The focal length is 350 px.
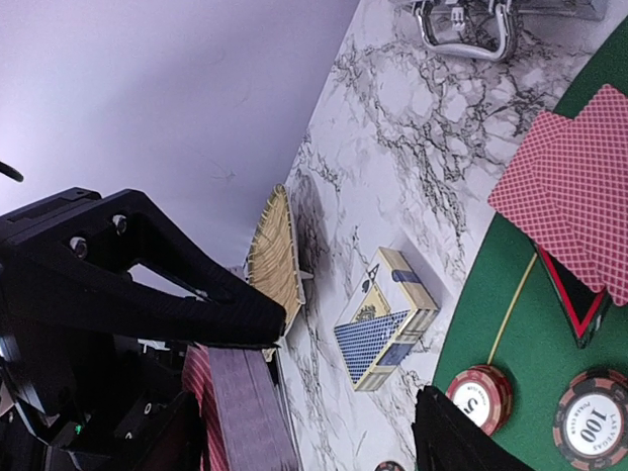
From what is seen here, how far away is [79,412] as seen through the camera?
0.371 feet

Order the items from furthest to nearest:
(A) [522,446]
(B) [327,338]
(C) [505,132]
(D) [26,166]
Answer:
(D) [26,166], (B) [327,338], (C) [505,132], (A) [522,446]

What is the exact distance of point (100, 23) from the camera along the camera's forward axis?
0.372m

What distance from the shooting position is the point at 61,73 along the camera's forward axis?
1.296 feet

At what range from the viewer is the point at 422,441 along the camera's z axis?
0.086 meters

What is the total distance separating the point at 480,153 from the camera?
0.652ft

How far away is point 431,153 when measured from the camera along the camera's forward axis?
0.245 m

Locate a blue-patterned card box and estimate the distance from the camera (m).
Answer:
[385, 317], 0.228 m

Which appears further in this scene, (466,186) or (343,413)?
(343,413)

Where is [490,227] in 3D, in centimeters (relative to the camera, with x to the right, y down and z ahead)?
(10.1, -0.4, 18.2)

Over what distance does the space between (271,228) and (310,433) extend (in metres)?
0.275

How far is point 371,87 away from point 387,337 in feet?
0.846

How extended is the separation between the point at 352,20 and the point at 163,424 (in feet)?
1.662

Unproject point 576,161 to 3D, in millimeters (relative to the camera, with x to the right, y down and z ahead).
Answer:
(123, -34, 129)

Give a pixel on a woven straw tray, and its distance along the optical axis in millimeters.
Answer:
[274,246], 464 millimeters

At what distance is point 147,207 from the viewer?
0.378 ft

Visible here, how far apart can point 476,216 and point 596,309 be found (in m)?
0.098

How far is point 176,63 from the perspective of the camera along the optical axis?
1.455ft

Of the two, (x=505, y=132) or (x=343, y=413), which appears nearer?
(x=505, y=132)
